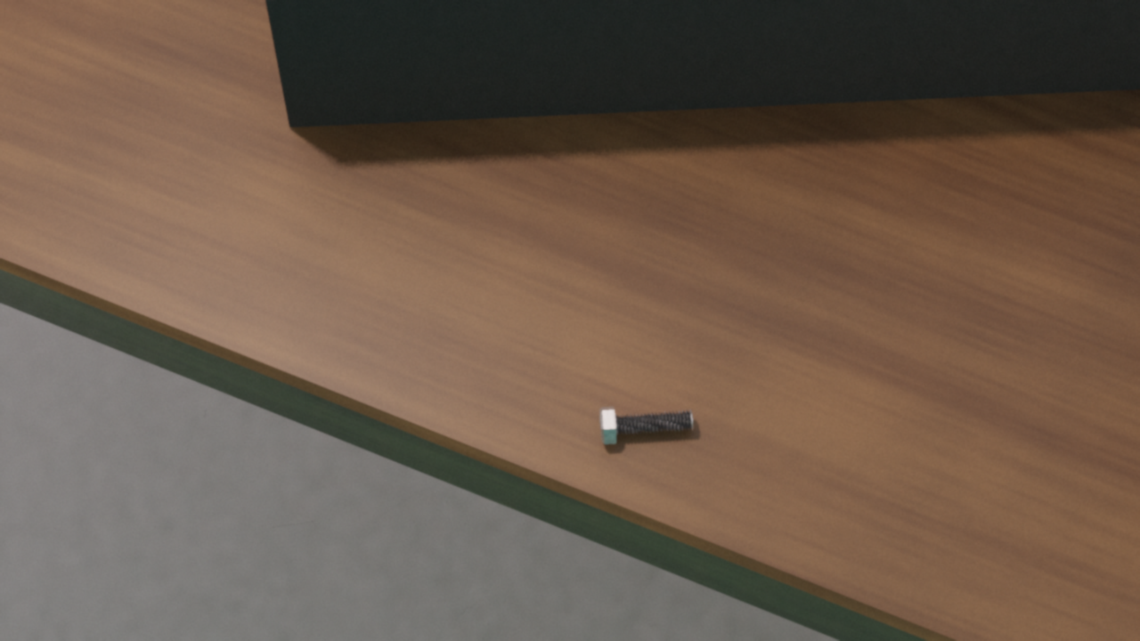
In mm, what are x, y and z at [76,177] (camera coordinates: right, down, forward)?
(-117, -34, 765)

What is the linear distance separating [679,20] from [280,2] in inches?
3.54

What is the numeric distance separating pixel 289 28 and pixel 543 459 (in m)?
0.114

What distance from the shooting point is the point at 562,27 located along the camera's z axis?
0.726 m

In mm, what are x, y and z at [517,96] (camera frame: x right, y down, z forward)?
(-12, -52, 759)

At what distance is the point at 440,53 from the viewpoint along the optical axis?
736 millimetres

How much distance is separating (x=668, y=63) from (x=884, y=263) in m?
0.069

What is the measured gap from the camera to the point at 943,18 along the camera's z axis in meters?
0.732

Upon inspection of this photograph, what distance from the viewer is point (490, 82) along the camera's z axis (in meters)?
0.751

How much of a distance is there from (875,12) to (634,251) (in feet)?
0.267

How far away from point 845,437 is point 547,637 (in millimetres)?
623

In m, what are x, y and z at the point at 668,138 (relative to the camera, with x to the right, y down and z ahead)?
(0.023, -0.043, 0.769)

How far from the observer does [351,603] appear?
1356mm

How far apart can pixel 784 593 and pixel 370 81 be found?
151 millimetres

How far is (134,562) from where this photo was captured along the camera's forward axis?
1362mm

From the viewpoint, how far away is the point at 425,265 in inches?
29.79

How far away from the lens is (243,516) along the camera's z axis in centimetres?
137.0

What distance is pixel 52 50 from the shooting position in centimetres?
77.7
